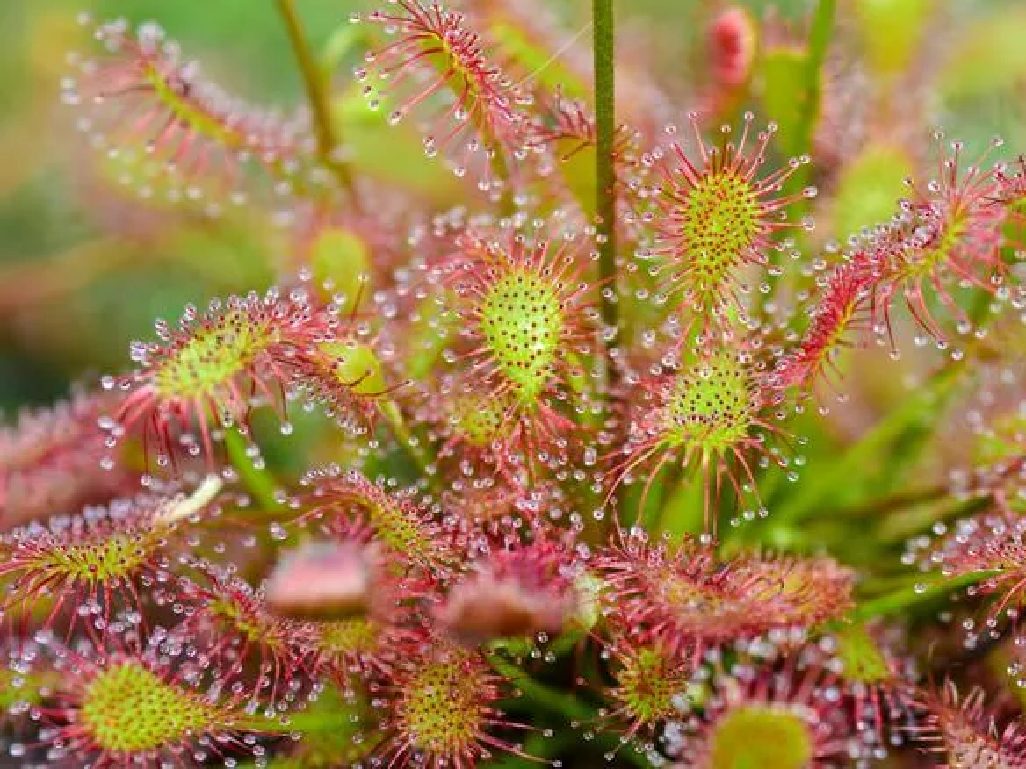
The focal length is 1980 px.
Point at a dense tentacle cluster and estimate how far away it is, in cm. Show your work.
Pixel: (180, 118)
Endpoints: (78, 64), (290, 178)
Size in the image = √((290 − 78)² + (178 − 64)²) = 241 px
Real size ≈ 1.8 cm
Distance = focal length × real size / size in the image = 1980 × 1.8 / 241 = 14.8 cm
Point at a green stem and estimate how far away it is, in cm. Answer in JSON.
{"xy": [916, 596], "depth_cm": 12.7}
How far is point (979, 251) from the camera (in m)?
0.12
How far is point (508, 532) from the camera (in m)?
0.12
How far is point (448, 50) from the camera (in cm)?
12.2
